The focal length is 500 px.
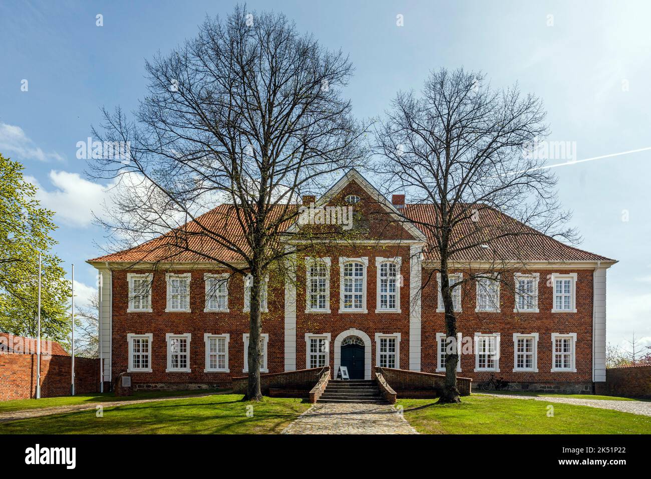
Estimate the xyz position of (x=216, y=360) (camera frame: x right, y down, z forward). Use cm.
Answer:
(-635, 705, 2922)

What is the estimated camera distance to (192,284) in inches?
1164

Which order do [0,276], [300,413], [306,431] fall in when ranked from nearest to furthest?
[306,431] → [300,413] → [0,276]

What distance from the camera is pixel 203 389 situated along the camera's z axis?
28453 millimetres

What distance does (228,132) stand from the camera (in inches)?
753

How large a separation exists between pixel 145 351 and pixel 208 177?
1487 centimetres

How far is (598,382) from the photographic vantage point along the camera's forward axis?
28.9 metres

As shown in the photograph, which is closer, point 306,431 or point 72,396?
point 306,431

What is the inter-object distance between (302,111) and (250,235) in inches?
209

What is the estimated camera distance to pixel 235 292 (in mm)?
29484

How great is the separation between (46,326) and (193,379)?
16.5 m

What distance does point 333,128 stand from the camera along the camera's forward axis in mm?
19625

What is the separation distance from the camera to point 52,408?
64.8 ft

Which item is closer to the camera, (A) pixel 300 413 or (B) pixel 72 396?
(A) pixel 300 413

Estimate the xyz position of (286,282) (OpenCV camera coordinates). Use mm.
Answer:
(-1556, 1714, 19844)

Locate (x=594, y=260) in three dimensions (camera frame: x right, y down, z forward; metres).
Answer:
(15.66, 1.24, 29.17)

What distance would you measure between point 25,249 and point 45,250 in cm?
128

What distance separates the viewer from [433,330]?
94.9ft

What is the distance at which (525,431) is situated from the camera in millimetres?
13922

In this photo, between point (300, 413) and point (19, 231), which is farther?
point (19, 231)

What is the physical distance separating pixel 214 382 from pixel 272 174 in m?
14.9

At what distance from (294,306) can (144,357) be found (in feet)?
30.3

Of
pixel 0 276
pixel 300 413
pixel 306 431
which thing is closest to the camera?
pixel 306 431
